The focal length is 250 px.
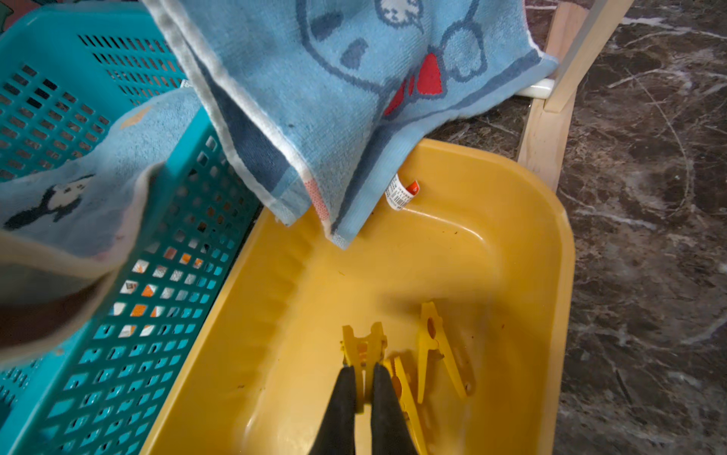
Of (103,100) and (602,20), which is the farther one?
(103,100)

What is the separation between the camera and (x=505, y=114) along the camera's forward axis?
0.729 feet

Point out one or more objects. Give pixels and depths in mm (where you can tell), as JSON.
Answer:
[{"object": "yellow tray", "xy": [492, 204], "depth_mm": 158}, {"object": "yellow clothespin", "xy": [363, 342]}]

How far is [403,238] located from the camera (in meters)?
0.19

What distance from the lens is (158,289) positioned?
0.467 ft

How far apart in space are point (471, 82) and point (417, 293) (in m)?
0.16

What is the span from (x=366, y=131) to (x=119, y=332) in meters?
0.16

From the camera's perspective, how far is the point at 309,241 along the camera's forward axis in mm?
195

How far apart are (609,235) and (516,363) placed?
12.0 cm

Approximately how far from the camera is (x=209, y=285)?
189 mm

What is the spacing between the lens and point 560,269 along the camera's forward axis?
0.371ft

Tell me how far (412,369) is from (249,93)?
0.17 metres

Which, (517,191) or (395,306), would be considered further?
(395,306)

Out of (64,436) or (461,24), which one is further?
(461,24)

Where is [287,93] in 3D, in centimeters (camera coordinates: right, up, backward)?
(-3.3, 5.9, -11.3)

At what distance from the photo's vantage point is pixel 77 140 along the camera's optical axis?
0.25 m

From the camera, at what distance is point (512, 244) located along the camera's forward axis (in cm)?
15.6

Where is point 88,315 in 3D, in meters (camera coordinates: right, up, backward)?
(-0.109, -0.030, -0.102)
